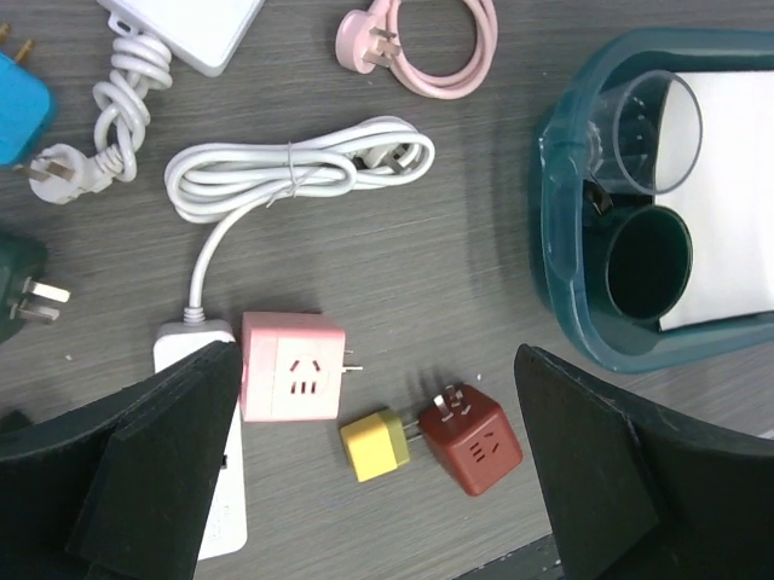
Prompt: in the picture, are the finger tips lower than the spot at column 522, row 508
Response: no

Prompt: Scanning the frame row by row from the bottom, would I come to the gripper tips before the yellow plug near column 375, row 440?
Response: no

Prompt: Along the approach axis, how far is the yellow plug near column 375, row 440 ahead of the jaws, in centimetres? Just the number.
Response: 6.1

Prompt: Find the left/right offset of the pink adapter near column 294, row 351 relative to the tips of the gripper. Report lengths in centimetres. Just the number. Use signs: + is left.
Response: 5.3

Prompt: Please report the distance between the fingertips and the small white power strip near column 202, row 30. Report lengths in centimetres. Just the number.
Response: 23.2

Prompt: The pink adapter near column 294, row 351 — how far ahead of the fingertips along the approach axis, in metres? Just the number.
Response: 0.077

